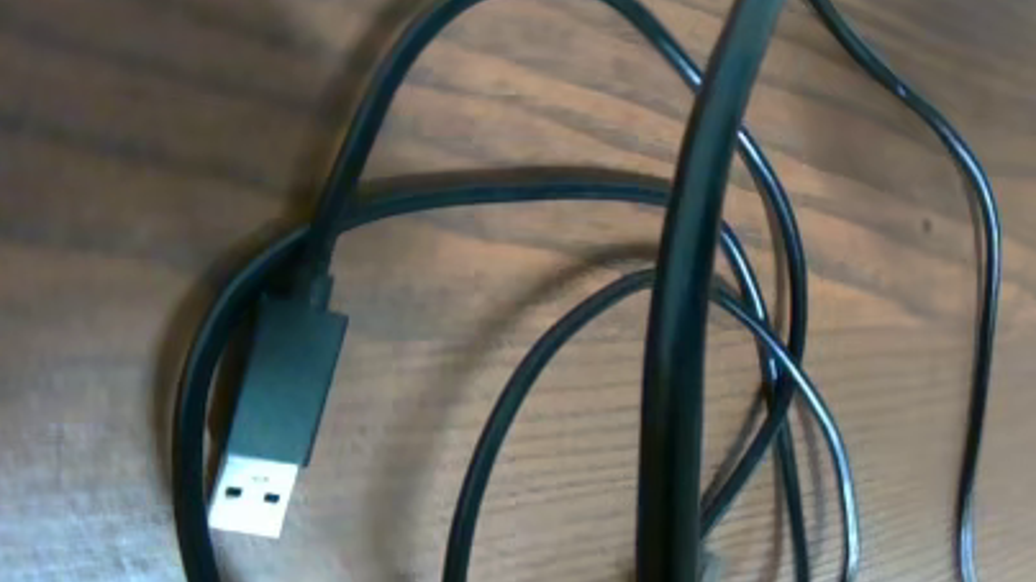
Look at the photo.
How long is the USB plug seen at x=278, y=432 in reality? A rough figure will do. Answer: ~5 cm
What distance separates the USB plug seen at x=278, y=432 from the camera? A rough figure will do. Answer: ~14 cm
